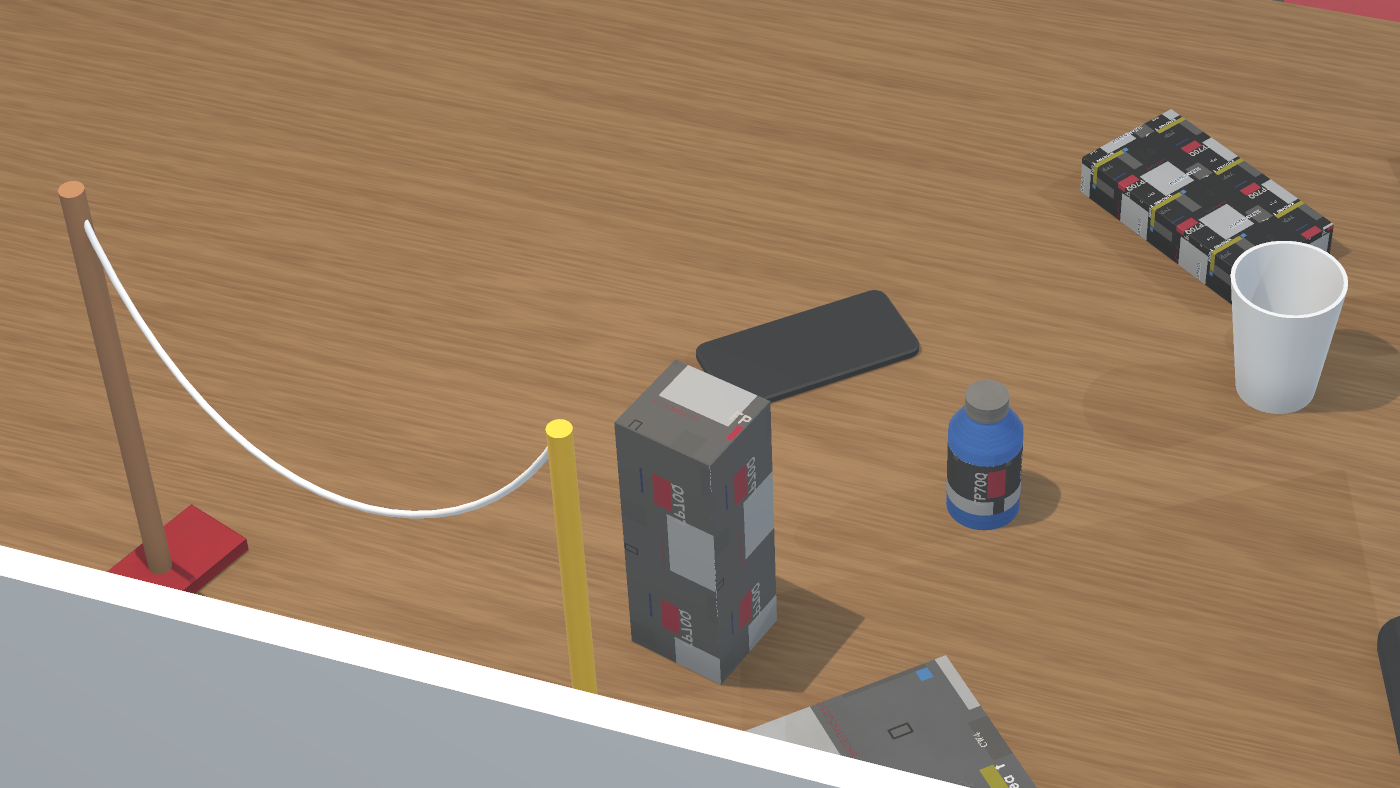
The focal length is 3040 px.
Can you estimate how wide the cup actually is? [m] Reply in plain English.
It's about 0.07 meters across.
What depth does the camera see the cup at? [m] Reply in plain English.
It's roughly 2.12 meters from the lens.
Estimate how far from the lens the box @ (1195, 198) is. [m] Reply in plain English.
Roughly 2.31 meters from the viewpoint.
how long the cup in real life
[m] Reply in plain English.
Probably 0.12 meters.
